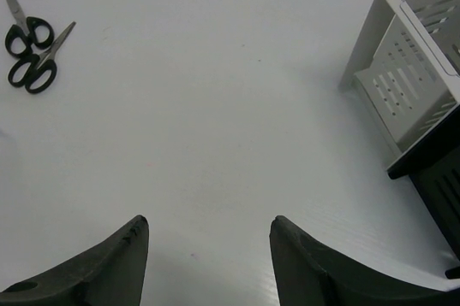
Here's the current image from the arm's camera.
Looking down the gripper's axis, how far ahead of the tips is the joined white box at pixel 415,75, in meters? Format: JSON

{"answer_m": 0.147}

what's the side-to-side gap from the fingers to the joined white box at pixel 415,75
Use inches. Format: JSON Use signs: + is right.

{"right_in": 6.3}

